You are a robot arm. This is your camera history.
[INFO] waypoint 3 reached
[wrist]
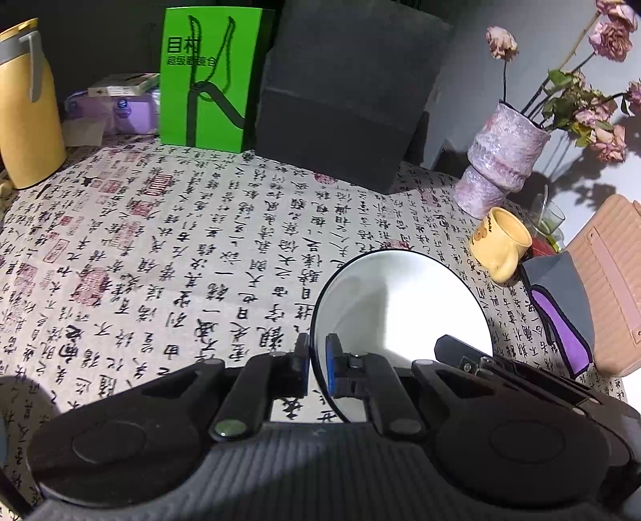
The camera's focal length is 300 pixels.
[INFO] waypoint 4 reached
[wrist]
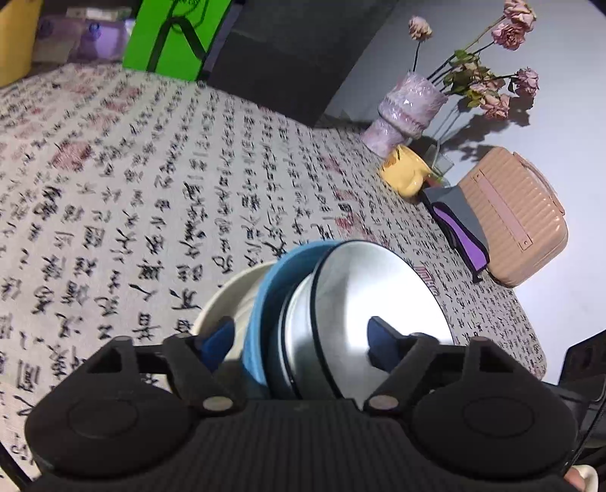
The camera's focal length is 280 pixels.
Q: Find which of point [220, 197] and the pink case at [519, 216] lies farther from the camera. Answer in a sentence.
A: The more distant is the pink case at [519, 216].
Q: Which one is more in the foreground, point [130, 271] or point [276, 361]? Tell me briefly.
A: Going with point [276, 361].
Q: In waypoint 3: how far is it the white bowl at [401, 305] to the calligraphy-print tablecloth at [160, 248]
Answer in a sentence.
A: The distance is about 297mm.
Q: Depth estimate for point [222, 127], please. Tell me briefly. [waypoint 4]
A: Roughly 409mm.
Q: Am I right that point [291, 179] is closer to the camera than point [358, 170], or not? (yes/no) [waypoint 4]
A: yes
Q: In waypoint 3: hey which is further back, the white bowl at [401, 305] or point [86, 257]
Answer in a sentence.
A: Point [86, 257], it's more distant.
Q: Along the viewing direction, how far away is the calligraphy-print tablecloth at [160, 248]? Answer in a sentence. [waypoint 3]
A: The depth is 342mm.
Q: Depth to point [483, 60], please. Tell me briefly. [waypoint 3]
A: About 1073mm.
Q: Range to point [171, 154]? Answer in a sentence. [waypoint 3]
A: I'd say 482mm.
